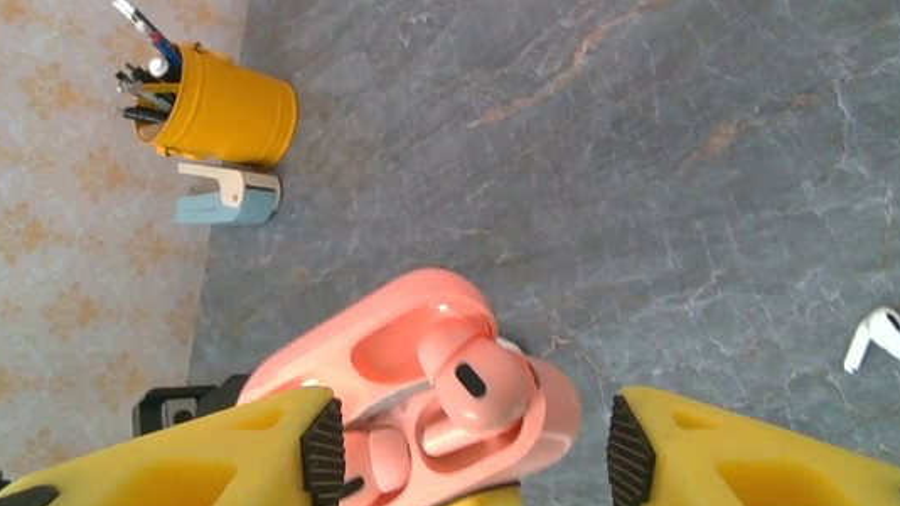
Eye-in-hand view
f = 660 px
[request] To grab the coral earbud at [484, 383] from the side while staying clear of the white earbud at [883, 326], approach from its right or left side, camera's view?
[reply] left
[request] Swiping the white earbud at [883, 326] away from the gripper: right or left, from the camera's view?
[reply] right
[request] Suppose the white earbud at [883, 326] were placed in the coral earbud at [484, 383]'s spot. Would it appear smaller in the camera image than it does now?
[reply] no
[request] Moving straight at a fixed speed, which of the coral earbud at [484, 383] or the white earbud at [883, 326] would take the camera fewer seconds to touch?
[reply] the coral earbud
